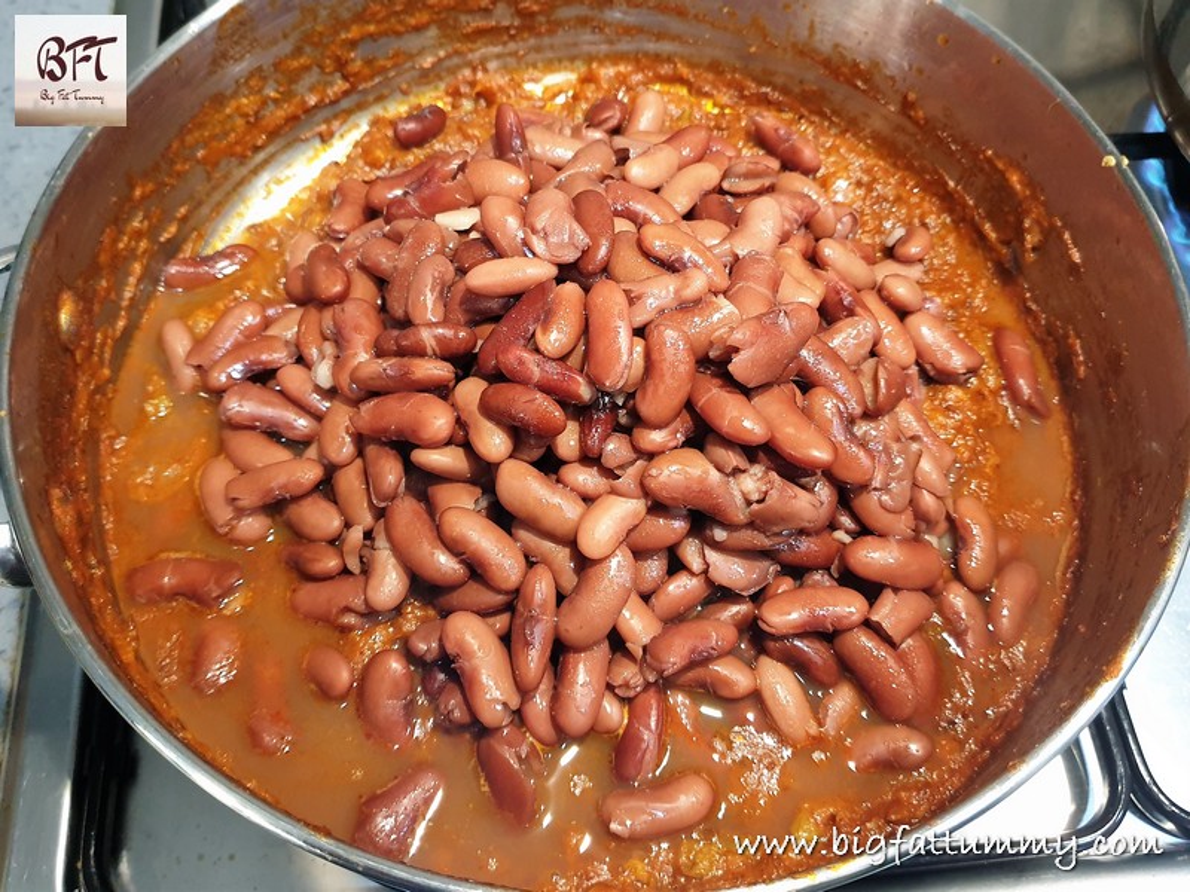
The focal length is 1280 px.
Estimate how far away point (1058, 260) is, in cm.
23.7
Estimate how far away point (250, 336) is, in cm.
22.6
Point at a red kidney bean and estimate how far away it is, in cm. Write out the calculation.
Location: (533, 628)
Endpoints: (525, 692), (540, 564)
Size in the image = sqrt((540 - 525)**2 + (692 - 564)**2) = 129 px
Physical size ~ 1.9 cm
Distance = focal length * physical size / size in the image = 1280 * 1.9 / 129 = 18.9 cm
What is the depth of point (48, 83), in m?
0.247
